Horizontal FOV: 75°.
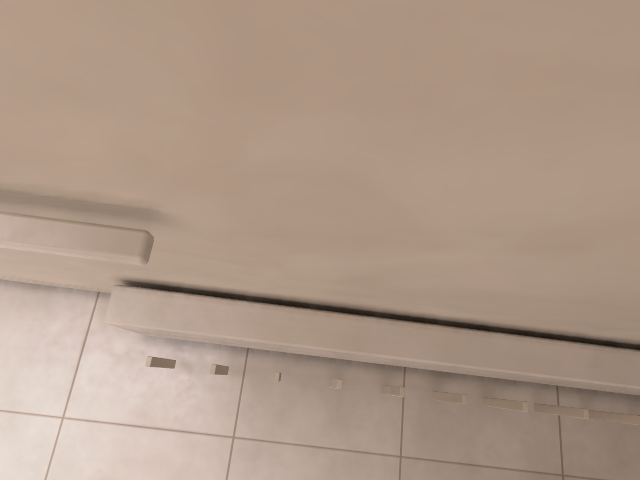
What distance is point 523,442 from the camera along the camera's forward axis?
154.4cm

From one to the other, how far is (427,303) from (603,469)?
43.16 inches

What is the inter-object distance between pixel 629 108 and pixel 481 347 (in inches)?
42.58

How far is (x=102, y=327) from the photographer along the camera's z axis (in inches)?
61.64

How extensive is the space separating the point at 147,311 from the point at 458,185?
1.059m

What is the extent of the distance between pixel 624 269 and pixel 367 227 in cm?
43.2

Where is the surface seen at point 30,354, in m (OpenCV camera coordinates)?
(-1.053, 0.416, 1.519)

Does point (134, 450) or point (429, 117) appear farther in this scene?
point (134, 450)

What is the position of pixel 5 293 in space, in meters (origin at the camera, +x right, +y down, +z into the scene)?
(-1.189, 0.202, 1.579)

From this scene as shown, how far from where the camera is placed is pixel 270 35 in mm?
296

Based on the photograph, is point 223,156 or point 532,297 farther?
point 532,297

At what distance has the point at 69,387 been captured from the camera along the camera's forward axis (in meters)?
1.494

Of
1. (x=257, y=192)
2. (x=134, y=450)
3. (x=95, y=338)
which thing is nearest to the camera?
(x=257, y=192)

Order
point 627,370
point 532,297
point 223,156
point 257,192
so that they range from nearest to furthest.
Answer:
point 223,156, point 257,192, point 532,297, point 627,370

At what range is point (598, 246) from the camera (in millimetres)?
599

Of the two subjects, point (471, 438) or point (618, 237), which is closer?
point (618, 237)

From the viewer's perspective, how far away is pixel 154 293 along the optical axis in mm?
1264

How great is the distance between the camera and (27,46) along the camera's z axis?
0.336 m

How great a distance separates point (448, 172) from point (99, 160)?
419mm

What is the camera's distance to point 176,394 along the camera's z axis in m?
1.512

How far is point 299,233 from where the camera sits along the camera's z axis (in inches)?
27.33

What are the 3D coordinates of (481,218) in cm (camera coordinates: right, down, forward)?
(21.4, -2.8, 55.3)

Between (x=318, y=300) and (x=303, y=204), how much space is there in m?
0.715
